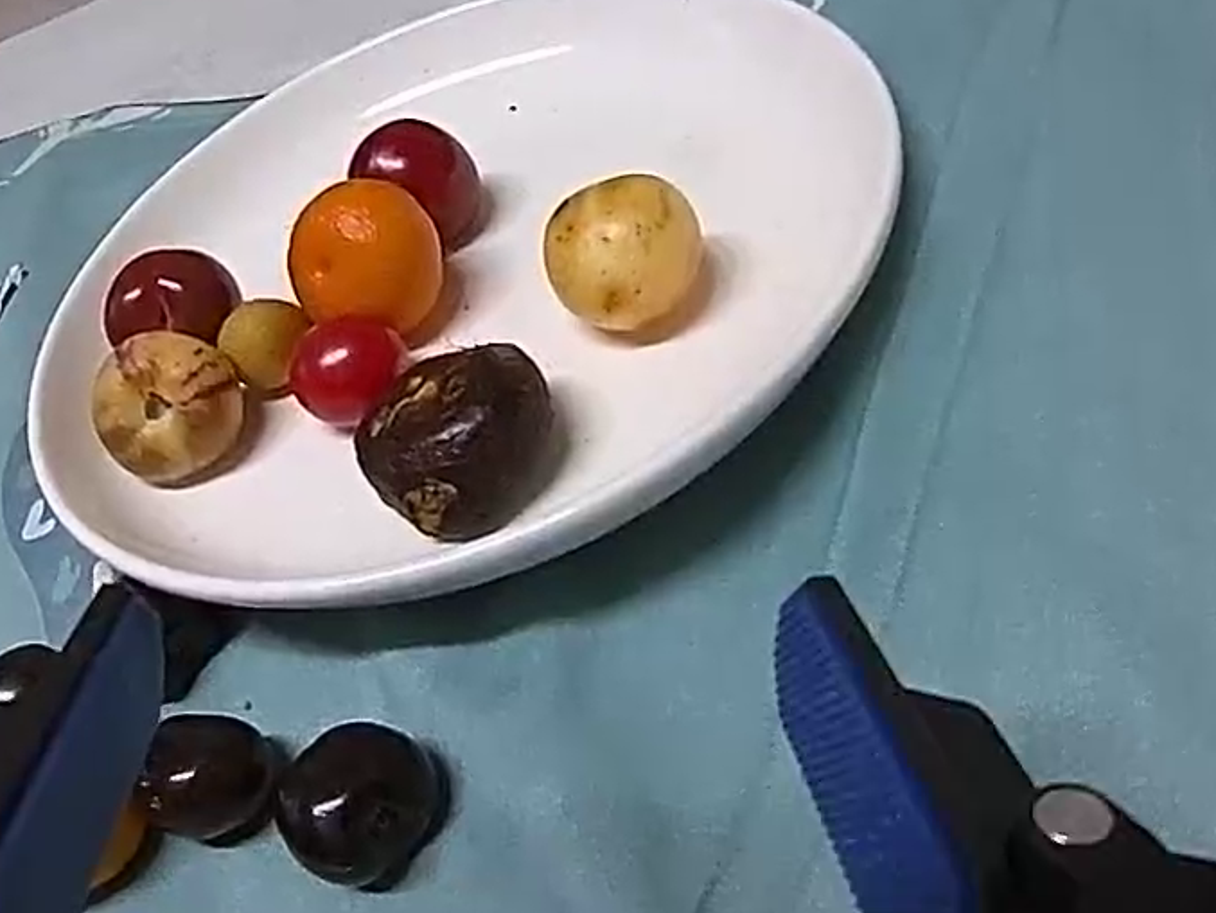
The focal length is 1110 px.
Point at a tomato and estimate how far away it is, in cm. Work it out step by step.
Location: (405, 151)
Edge pixels: (370, 133), (481, 214)
Size in the image = sqrt((481 - 370)**2 + (214 - 133)**2) = 137 px
True size ~ 4.1 cm
Depth = focal length * true size / size in the image = 1110 * 4.1 / 137 = 33.2 cm
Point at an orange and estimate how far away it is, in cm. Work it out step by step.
Location: (365, 250)
Edge pixels: (289, 240), (443, 267)
Size in the image = sqrt((443 - 289)**2 + (267 - 240)**2) = 156 px
True size ~ 4.4 cm
Depth = focal length * true size / size in the image = 1110 * 4.4 / 156 = 31.3 cm
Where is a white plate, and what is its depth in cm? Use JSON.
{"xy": [724, 87], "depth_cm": 33.2}
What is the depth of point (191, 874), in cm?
21.3
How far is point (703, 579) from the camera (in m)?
0.222
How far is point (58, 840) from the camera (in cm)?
8.0
